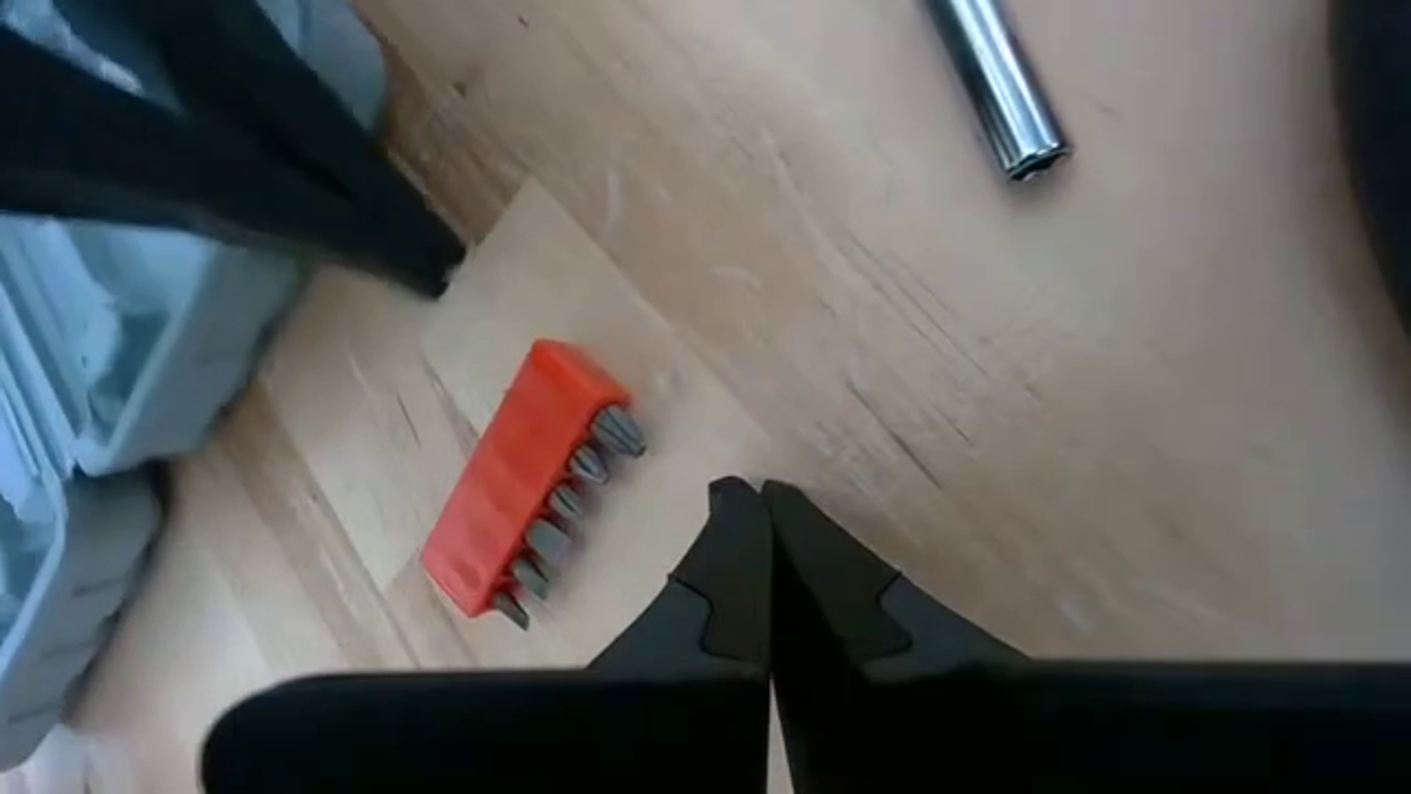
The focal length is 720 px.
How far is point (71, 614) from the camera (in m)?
0.188
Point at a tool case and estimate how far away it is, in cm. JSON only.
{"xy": [139, 307], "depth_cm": 17.1}
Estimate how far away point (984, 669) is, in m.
0.042
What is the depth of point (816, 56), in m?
0.107
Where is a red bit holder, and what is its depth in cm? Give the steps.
Position in the image: (561, 422)
Endpoints: (465, 612), (604, 371)
Span in pixels = √((604 - 465)² + (612 - 371)²) = 278 px
Actual span ≈ 5.0 cm
Distance = focal length · actual span / span in pixels = 720 · 5.0 / 278 = 12.9 cm
